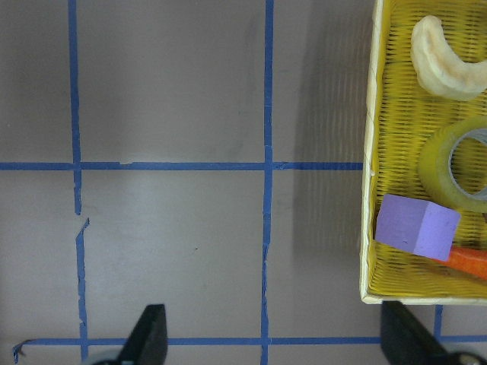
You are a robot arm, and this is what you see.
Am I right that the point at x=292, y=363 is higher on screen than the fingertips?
No.
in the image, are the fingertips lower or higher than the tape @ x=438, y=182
The fingertips are lower in the image.
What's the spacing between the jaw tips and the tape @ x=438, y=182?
About 32.6cm from the tape @ x=438, y=182.
